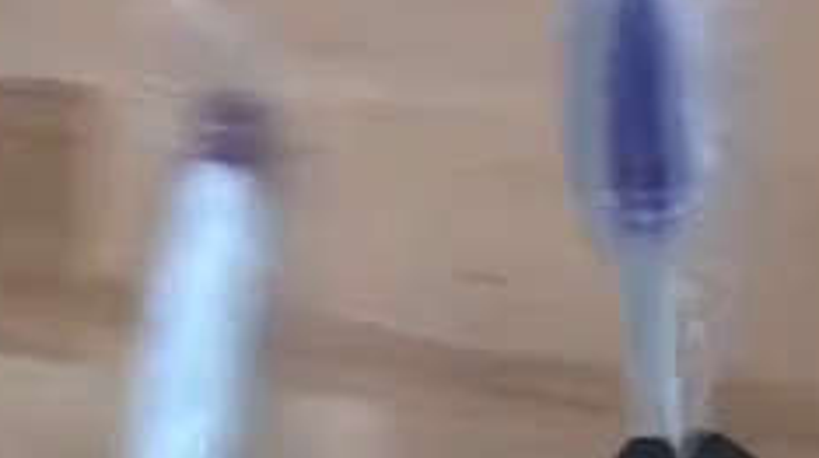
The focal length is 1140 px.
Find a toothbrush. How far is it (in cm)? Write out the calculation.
Pixel: (194, 396)
Opposite edges: (132, 395), (253, 414)
Span in the image = √((253 − 132)² + (414 − 395)²) = 122 px
Real span ≈ 1.9 cm
Depth = focal length × real span ÷ span in the image = 1140 × 1.9 ÷ 122 = 17.8 cm
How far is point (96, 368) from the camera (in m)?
0.172
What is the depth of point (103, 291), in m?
0.171
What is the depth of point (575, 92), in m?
0.157
